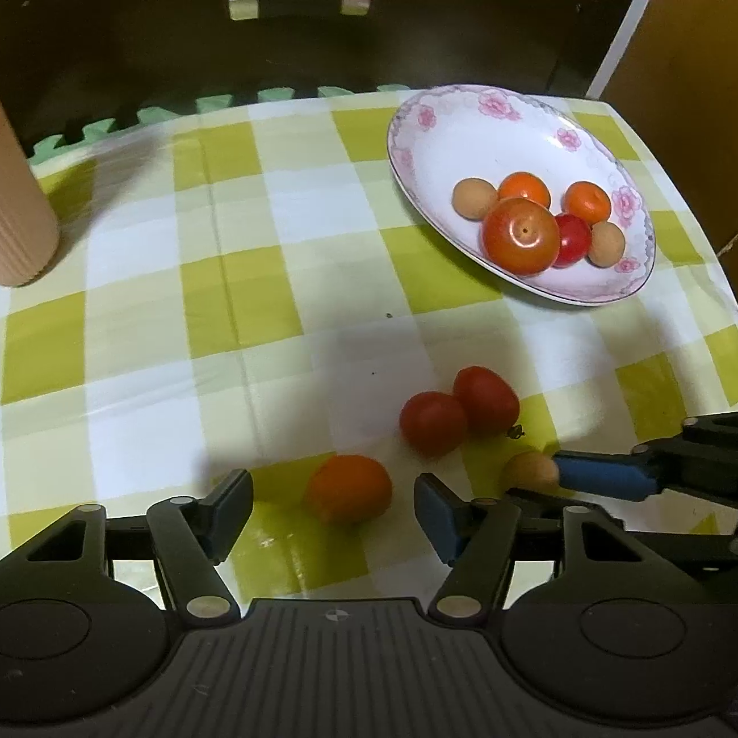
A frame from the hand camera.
Imagine looking back at the camera from the far side of the scene. Would the small orange at pixel (351,487) be on your left or right compared to the orange fruit at pixel (585,201)?
A) left B) right
Answer: B)
If a text caption were centered exactly between the small orange at pixel (351,487) and the orange fruit at pixel (585,201), on which side of the caption would the orange fruit at pixel (585,201) be: right or left?
A) right B) left
Answer: A)
Discarding the one that sits higher in the picture, which of the small orange at pixel (351,487) or the orange fruit at pixel (585,201) is kept?
A) the small orange B) the orange fruit
Answer: A)
